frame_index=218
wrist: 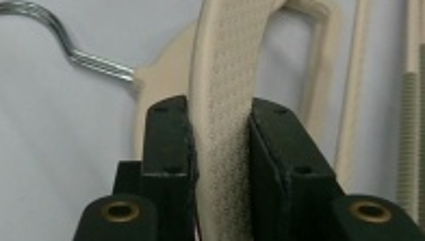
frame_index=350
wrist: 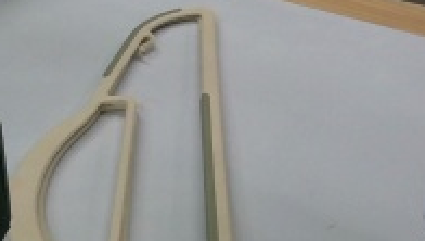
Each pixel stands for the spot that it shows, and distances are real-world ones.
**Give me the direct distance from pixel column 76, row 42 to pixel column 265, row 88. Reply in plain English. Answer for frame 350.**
Straight-line distance, pixel column 76, row 42 to pixel column 265, row 88: 17.3 cm.

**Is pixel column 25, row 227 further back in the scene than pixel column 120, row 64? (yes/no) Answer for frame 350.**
no

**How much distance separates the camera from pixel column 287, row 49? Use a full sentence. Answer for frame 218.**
The estimated depth of pixel column 287, row 49 from the camera is 22.1 cm.

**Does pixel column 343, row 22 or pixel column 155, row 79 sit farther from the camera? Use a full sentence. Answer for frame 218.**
Of pixel column 343, row 22 and pixel column 155, row 79, the more distant from the viewpoint is pixel column 343, row 22.

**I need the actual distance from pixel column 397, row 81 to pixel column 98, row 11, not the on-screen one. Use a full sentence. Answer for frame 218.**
Going straight from pixel column 397, row 81 to pixel column 98, row 11 covers 14.1 cm.

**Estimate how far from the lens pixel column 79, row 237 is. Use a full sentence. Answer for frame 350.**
In camera coordinates, pixel column 79, row 237 has a depth of 25.3 cm.

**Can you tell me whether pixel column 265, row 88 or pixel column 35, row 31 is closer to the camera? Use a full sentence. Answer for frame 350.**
Between pixel column 265, row 88 and pixel column 35, row 31, the one closer to the camera is pixel column 265, row 88.

